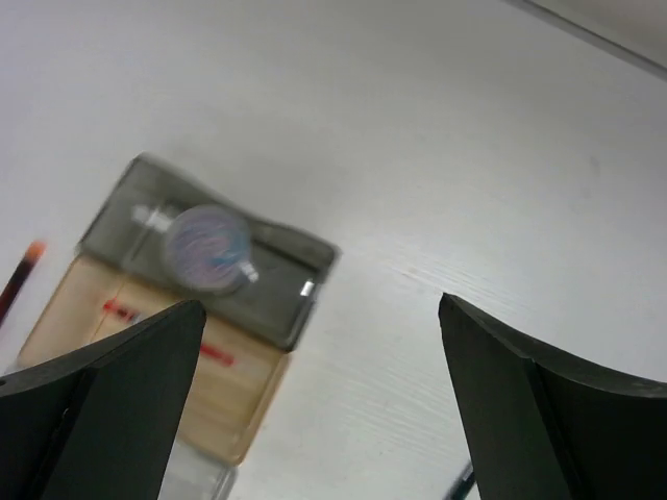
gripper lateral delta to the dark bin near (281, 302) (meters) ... left by 0.038
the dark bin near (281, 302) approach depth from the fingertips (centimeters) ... 10.6
